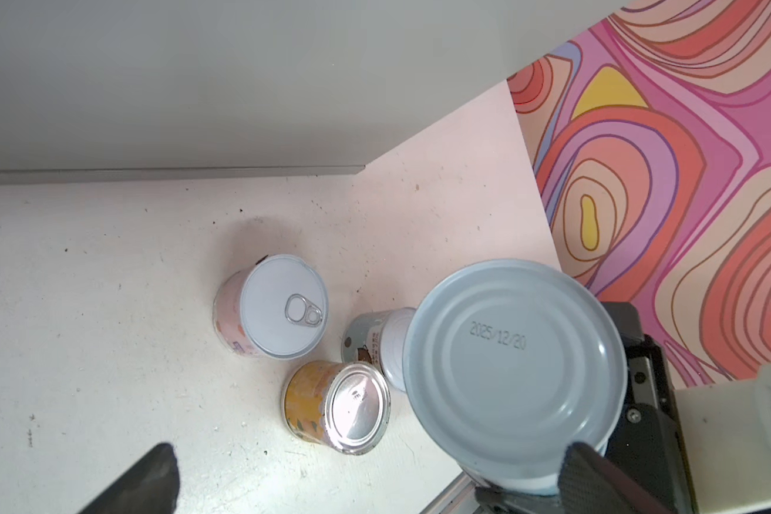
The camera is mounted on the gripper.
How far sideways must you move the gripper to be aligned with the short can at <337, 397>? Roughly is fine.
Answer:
Estimate: 2 centimeters to the left.
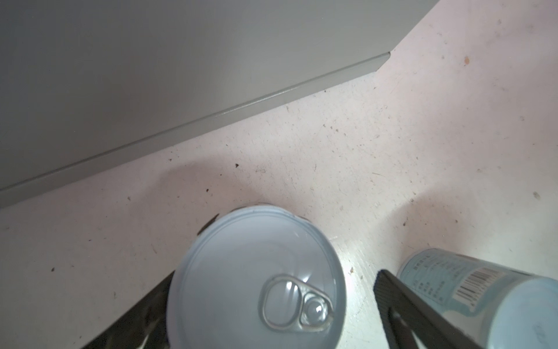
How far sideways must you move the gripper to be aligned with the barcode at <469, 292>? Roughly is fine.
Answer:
Estimate: 11 centimeters to the right.
